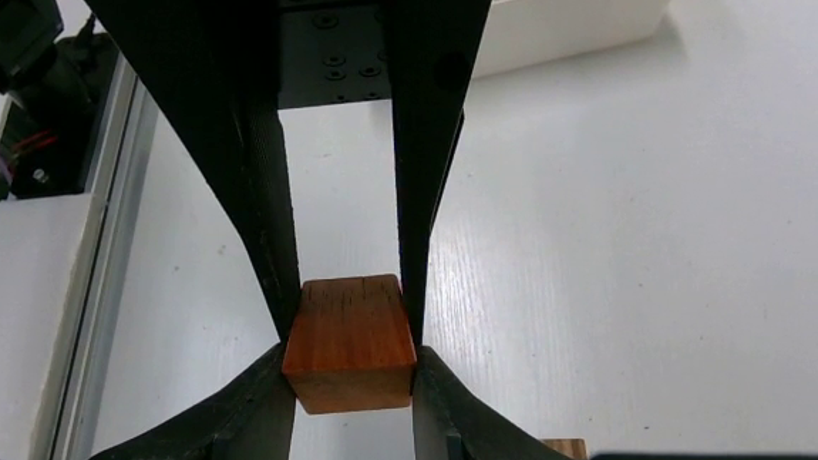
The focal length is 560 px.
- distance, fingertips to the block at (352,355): 0.5 in
